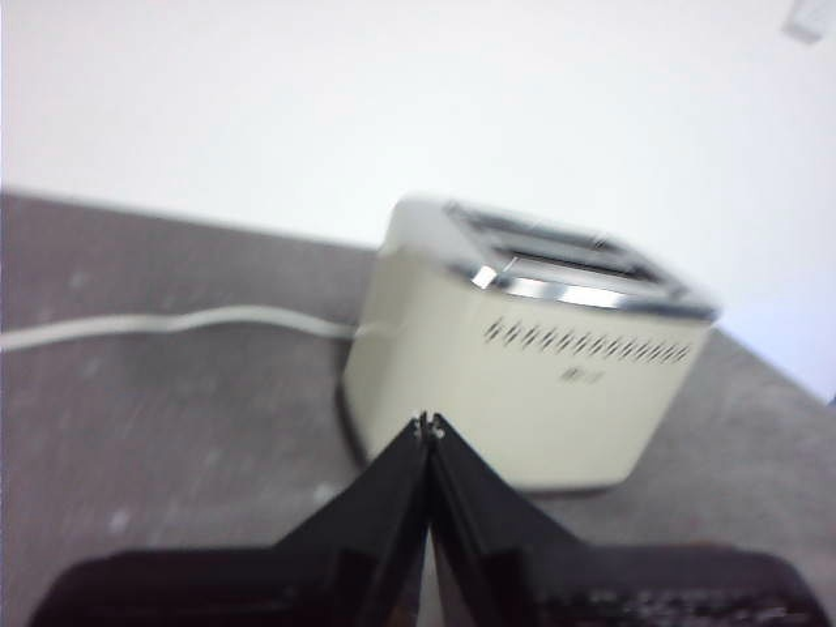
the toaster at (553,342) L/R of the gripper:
right
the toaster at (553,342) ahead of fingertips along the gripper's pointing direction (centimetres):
23.9
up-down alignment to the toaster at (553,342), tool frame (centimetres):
down by 8.0
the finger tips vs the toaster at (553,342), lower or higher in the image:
lower
